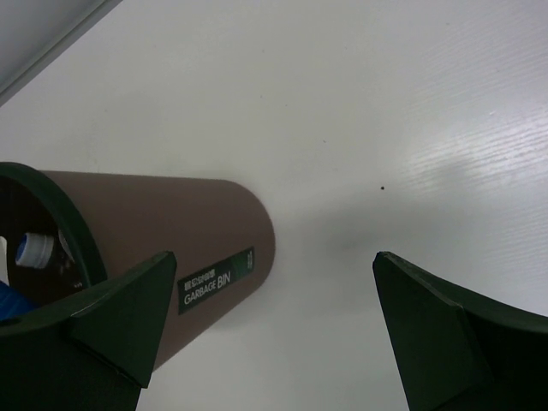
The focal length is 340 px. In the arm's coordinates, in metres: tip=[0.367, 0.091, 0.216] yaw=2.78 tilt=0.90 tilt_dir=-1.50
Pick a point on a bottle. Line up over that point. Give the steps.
Bottle: pixel (40, 252)
Where the gripper would land: (379, 217)
Error right in the image ~ -0.246 m
Error up in the image ~ -0.023 m
Image right, in the arm's axes = (cos(yaw), sin(yaw)) = (cos(2.78), sin(2.78)) = (-0.935, 0.354)
Image up, in the arm's axes = (-sin(yaw), cos(yaw)) = (-0.354, -0.935)
Move = error right * image right + error up * image up = -0.246 * (-0.935, 0.354) + (-0.023) * (-0.354, -0.935) = (0.238, -0.066) m
Target = tip + move = (0.367, 0.091) + (0.238, -0.066) = (0.605, 0.025) m
Distance to move = sqrt(0.238**2 + (-0.066)**2) = 0.247 m
Lined up before the move (within 0.02 m)? 0.247 >= 0.02, so no
